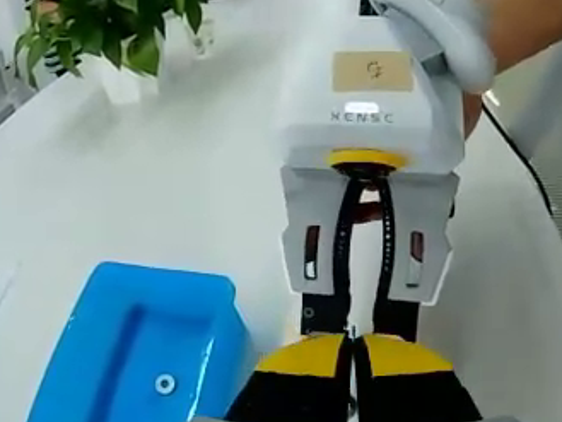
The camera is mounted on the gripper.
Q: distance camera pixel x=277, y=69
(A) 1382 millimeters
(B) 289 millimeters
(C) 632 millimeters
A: C
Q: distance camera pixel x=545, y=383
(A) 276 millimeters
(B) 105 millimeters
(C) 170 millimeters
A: C
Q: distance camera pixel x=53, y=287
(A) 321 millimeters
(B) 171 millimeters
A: A
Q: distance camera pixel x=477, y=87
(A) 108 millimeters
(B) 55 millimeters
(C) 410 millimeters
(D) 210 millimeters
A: A
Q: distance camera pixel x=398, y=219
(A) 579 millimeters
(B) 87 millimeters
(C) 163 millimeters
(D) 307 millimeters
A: C
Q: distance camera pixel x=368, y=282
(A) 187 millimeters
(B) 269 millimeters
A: B
